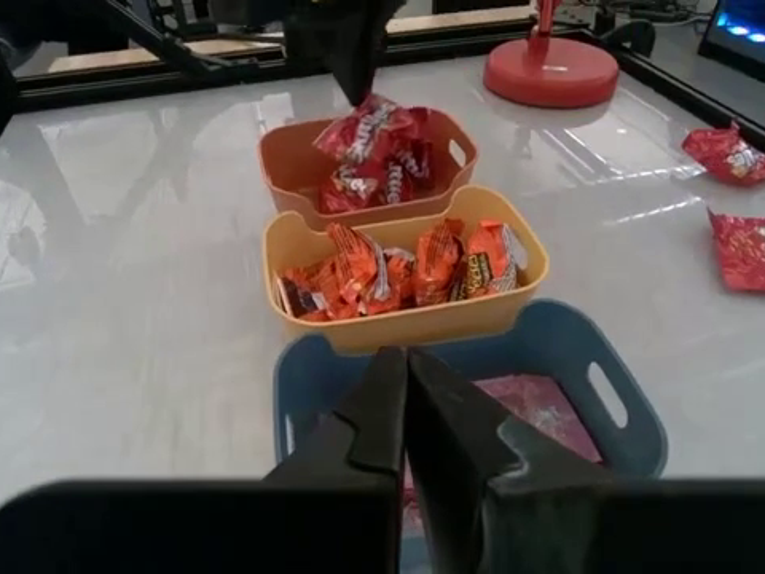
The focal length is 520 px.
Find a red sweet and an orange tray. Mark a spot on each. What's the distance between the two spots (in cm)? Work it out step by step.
Red sweet: pixel (732, 160), depth: about 43.4 cm
Orange tray: pixel (300, 168), depth: about 43.0 cm
Difference in the image plane: about 36.3 cm
Depth difference = 43.4 - 43.0 = 0.4 cm
Total distance = sqrt(difference in the image plane^2 + depth difference^2) = sqrt(36.3^2 + 0.4^2) = 36.3 cm
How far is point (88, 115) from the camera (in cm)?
58.9
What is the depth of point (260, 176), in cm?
47.6
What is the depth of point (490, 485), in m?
0.062
